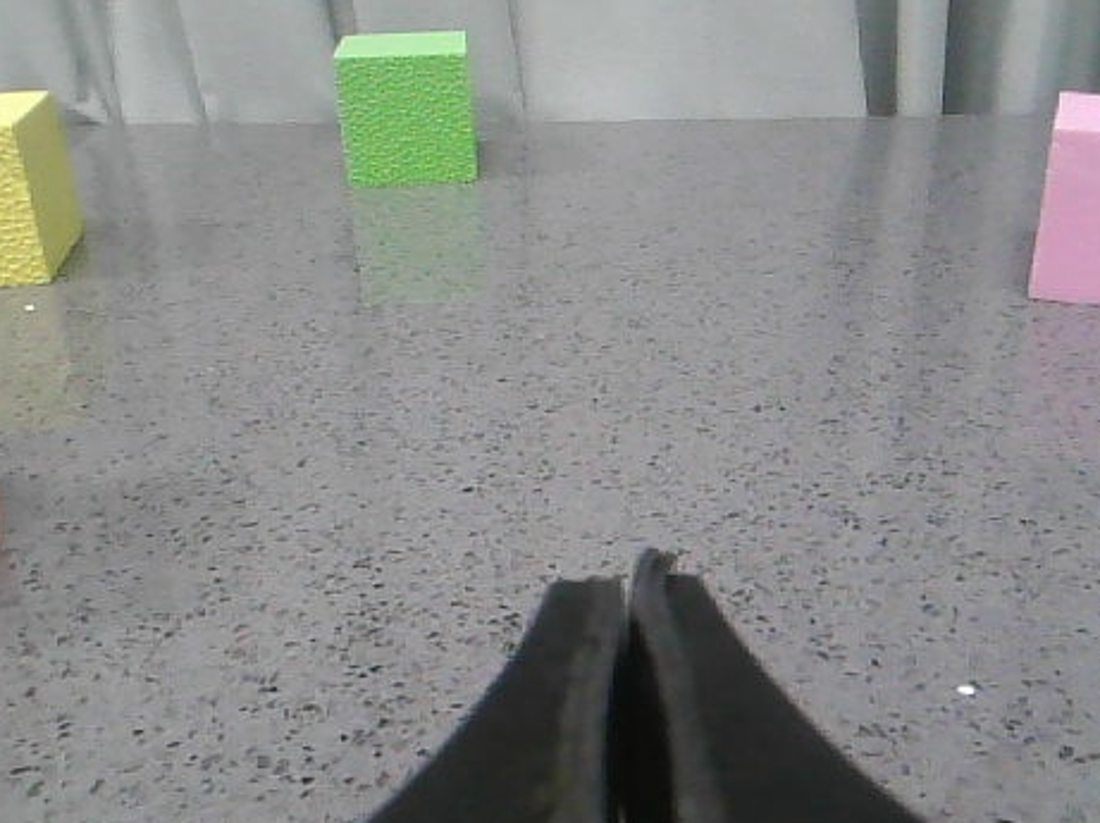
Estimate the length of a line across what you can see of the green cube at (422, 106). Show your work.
True size ≈ 6.0 cm
Endpoints: (339, 114), (470, 102)
Apparent size = sqrt((470 - 339)^2 + (114 - 102)^2) = 132 px
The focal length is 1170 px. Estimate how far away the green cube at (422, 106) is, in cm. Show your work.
Distance = focal length * true size / apparent size = 1170 * 6.0 / 132 = 53.2 cm
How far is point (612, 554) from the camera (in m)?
0.272
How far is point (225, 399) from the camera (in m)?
0.352
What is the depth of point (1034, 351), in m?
0.370
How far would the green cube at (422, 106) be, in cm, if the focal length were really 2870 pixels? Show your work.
Distance = focal length * true size / apparent size = 2870 * 6.0 / 132 = 130.5 cm
